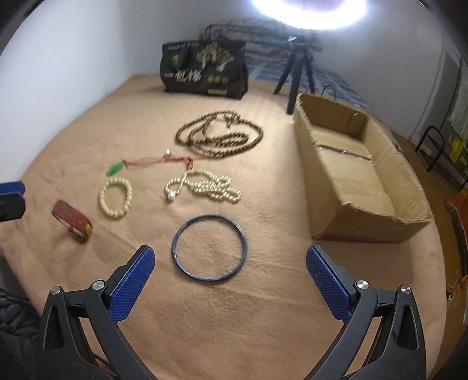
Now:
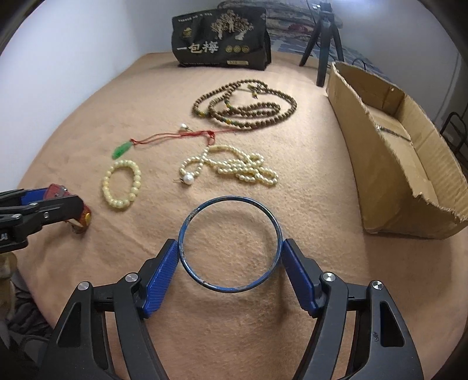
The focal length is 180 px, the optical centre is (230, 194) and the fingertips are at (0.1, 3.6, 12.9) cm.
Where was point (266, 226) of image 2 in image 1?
[229, 232]
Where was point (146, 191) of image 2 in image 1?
[137, 204]
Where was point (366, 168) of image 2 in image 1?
[312, 186]
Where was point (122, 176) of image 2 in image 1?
[117, 191]
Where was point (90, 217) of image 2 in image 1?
[90, 228]
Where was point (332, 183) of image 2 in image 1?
[285, 200]
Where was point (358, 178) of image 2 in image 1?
[308, 194]
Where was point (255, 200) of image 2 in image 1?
[222, 213]
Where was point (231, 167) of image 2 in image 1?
[204, 187]
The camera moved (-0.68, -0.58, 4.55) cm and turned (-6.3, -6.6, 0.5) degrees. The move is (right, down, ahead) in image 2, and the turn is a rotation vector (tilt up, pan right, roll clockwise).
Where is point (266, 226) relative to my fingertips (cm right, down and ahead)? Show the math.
In image 1: (229, 232)
Lens distortion: small
Without the rotation = (229, 232) rotated by (6.3, 6.6, -0.5) degrees = (250, 212)
Parallax in x = 250 − 266 = -16 px
Pixels from centre = 250 − 230 = 20 px
Depth = (focal length × move right − pixels from centre × move ahead) ÷ parallax = (180 × (-0.68) − 20 × 4.55) ÷ (-16) = (-122.4 − 91) ÷ (-16) = -213.4 ÷ (-16) = 13.3 cm
Right of the camera = (x − centre x) × depth ÷ focal length = (266 − 230) × 13.3 ÷ 180 = 2.7 cm
Down from the camera = (y − centre y) × depth ÷ focal length = (226 − 194) × 13.3 ÷ 180 = 2.4 cm
Offset = (right, down, depth) − fingertips = (2.7, 2.4, 13.3) − (0.1, 3.6, 12.9) = (2.6, -1.2, 0.4) cm
Is that point where the fingertips would close? maybe
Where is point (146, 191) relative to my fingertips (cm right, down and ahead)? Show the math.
In image 1: (137, 204)
Lens distortion: too large to triangulate
Estimated depth ≈ 15.5 cm
Right of the camera ≈ -7.8 cm
Down from the camera ≈ -0.2 cm
Offset = (right, down, depth) − fingertips = (-7.8, -0.2, 15.5) − (0.1, 3.6, 12.9) = (-7.9, -3.8, 2.6) cm
Is that point where the fingertips would close? no
